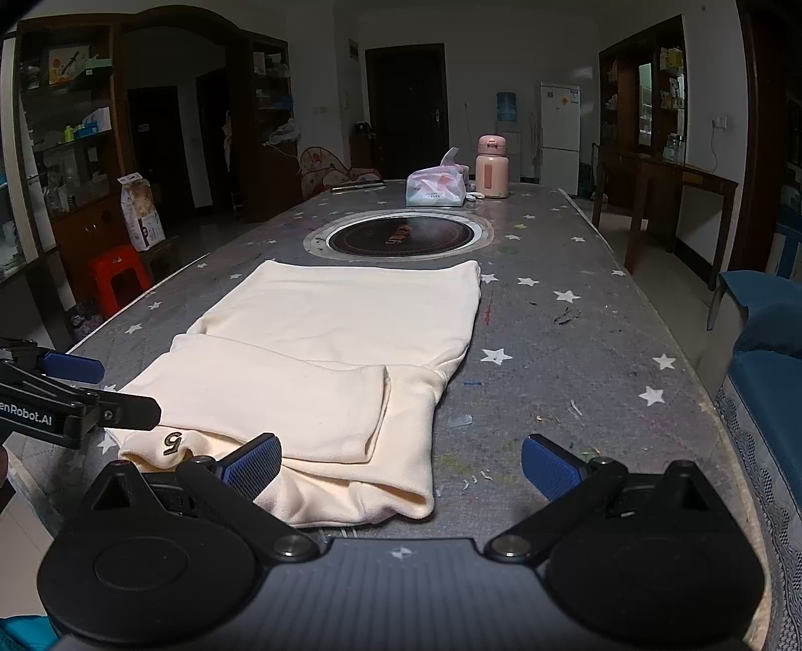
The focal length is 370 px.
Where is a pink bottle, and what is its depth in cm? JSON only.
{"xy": [491, 161], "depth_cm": 75.4}
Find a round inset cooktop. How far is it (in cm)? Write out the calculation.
Position in the image: (405, 236)
Edges: (328, 241), (473, 231)
Size in the image = √((473 - 328)² + (241 - 231)²) = 145 px
True size ≈ 23.8 cm
Depth = focal length · true size / size in the image = 370 · 23.8 / 145 = 60.7 cm
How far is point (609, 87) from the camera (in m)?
3.133
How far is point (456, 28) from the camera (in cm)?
335.0
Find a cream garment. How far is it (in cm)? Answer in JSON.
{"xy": [402, 324], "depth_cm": 32.8}
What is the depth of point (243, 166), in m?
3.356
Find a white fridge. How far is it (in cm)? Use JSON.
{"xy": [558, 100], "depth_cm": 332.5}
